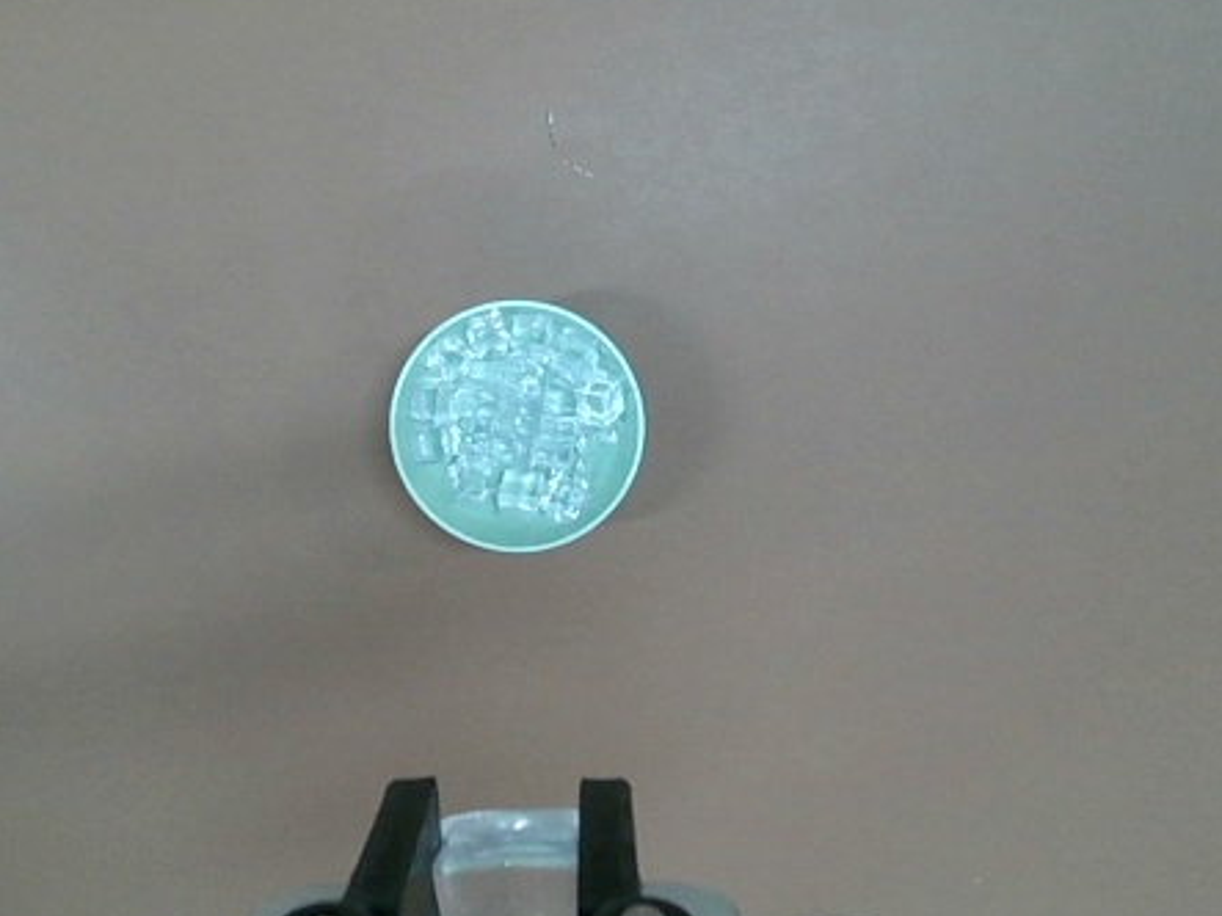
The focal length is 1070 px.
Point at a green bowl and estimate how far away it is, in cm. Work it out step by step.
Location: (481, 525)
Edges: (390, 427), (644, 427)
Size in the image = 644 - 390 = 254 px
True size: about 13.4 cm
Depth = focal length * true size / size in the image = 1070 * 13.4 / 254 = 56.4 cm
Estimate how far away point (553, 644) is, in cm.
63.7
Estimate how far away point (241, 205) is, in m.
0.592
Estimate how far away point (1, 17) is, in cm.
57.5
